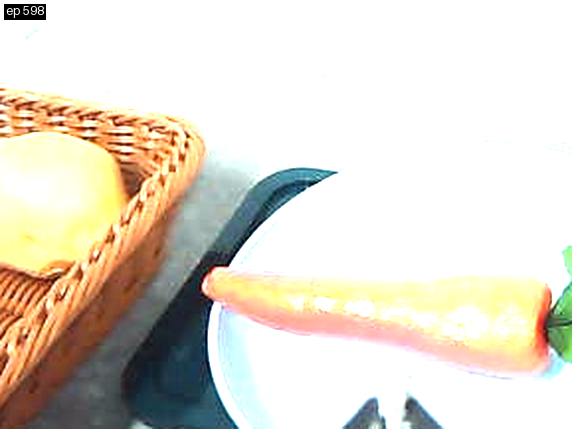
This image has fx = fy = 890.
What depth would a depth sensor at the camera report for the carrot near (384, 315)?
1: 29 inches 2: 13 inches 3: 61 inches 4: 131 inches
2
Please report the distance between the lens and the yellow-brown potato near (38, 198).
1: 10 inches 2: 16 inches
2
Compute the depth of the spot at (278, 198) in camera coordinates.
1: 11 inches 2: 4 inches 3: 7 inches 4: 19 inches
4
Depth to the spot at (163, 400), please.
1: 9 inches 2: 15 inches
2
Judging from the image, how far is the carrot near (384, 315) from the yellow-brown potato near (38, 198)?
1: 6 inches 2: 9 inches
1
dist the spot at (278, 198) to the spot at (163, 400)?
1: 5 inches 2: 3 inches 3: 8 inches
1
